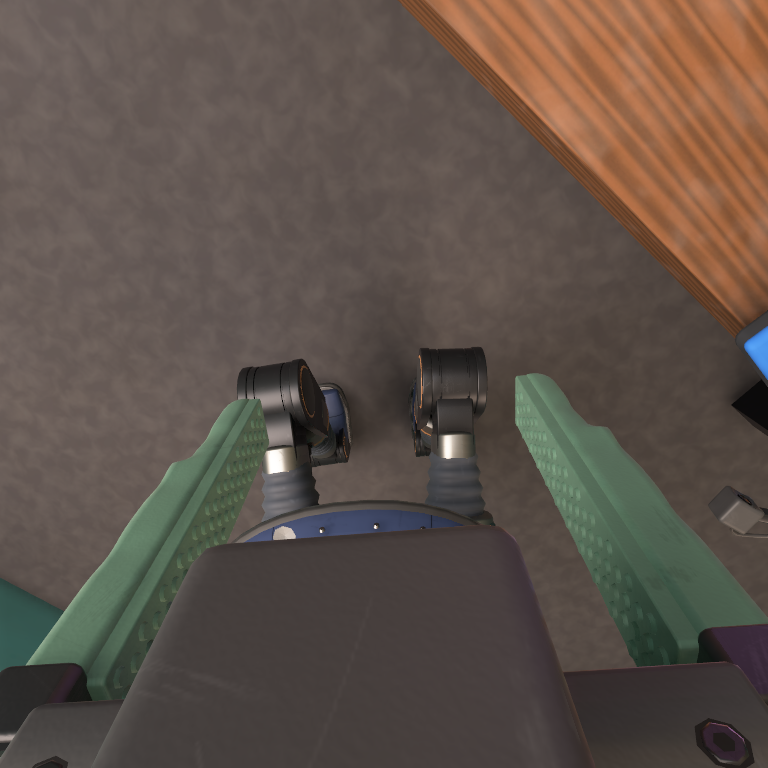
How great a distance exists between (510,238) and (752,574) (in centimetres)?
121.2

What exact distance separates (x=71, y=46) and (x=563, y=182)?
3.295ft

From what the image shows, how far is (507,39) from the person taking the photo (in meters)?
0.360

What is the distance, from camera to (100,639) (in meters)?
0.081

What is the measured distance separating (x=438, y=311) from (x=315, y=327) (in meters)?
0.287

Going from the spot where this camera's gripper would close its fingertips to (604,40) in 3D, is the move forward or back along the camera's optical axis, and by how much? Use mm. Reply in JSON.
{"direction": "forward", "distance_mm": 191}

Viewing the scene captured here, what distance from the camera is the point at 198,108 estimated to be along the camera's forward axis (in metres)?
1.035

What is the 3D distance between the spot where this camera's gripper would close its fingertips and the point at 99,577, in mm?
95

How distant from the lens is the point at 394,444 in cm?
132.5

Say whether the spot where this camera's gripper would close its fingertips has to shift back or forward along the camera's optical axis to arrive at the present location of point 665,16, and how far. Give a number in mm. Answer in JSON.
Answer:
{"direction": "forward", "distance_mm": 186}

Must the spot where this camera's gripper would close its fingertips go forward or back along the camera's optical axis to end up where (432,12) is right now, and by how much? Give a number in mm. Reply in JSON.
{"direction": "forward", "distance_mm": 192}

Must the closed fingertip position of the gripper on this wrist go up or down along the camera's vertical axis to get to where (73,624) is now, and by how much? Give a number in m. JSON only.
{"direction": "down", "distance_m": 0.031}

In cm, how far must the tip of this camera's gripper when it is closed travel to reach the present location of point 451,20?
32.2

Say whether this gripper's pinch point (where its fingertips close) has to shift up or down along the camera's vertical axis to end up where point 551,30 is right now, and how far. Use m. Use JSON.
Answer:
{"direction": "up", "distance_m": 0.252}

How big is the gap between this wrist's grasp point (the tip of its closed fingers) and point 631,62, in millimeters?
351

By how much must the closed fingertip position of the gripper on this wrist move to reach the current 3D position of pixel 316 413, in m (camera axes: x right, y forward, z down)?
(-0.120, 0.745, 0.043)

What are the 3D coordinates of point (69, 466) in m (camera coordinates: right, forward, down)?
(-0.821, 1.355, 0.215)

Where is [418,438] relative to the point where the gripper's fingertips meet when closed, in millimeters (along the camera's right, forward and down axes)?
(76, 1001, 114)

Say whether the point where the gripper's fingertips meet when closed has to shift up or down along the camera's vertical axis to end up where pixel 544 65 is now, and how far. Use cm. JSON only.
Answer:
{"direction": "up", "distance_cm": 23.3}

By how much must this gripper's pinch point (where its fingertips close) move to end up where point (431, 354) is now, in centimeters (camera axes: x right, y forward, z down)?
(7.5, 66.4, -5.6)
